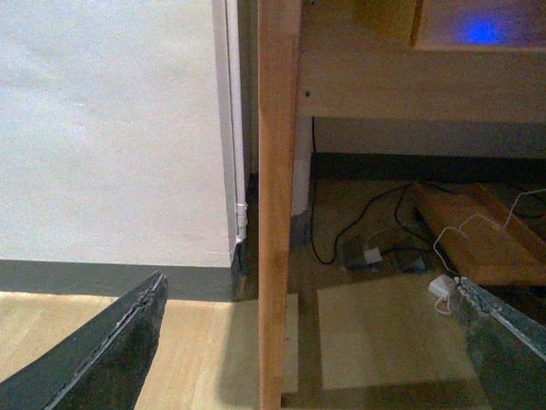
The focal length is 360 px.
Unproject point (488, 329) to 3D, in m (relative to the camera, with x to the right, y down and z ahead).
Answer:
(0.052, 0.030, 0.084)

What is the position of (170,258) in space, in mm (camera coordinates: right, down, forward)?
(-238, 124, 830)

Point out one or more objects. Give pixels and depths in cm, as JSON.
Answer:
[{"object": "white wall", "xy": [107, 119], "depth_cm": 67.1}]

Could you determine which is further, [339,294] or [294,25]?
[339,294]

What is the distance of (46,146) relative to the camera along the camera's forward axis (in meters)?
0.70

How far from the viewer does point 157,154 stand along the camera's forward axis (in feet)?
2.32

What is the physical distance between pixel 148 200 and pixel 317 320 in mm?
500

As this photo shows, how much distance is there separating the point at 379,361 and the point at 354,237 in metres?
0.49

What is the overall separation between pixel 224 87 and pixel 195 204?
9.84 inches

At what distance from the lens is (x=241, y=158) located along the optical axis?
30.40 inches

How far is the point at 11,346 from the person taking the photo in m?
0.79

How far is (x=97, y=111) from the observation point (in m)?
0.66

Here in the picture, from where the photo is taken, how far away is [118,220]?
78.3 centimetres

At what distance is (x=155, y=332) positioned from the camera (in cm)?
9.3

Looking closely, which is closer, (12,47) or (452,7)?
(452,7)

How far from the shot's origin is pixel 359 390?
2.342ft

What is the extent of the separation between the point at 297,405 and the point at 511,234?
0.80 metres

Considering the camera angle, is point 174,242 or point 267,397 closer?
point 267,397
